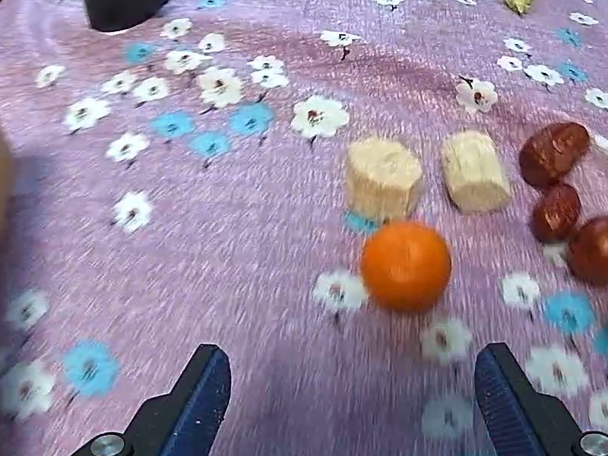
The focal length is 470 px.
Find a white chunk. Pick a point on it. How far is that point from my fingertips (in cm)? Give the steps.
Where the fingertips would meet: pixel (350, 352), depth: about 13.1 cm
White chunk: pixel (478, 186), depth: about 19.2 cm
Forward = object depth - fingertip depth = 19.2 - 13.1 = 6.1 cm
Right of the fingertips: about 5.3 cm
Down from the fingertips: about -5.3 cm
Distance = sqrt(forward^2 + right^2 + down^2) = sqrt(6.1^2 + 5.3^2 + (-5.3)^2) = 9.7 cm
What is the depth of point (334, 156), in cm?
21.9
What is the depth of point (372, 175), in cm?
18.5
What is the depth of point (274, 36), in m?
0.258
